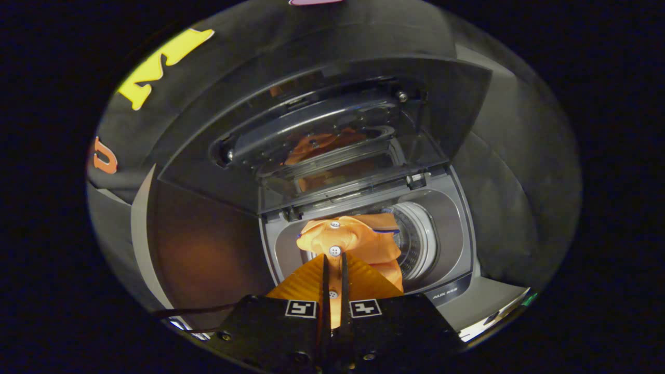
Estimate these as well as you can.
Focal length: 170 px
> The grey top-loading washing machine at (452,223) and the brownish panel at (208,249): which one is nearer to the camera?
the brownish panel
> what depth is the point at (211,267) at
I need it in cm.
17.8 centimetres
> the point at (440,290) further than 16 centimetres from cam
yes
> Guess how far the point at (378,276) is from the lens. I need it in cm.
9.8 centimetres
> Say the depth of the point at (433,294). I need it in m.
0.213 metres
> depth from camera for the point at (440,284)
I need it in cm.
21.8 centimetres
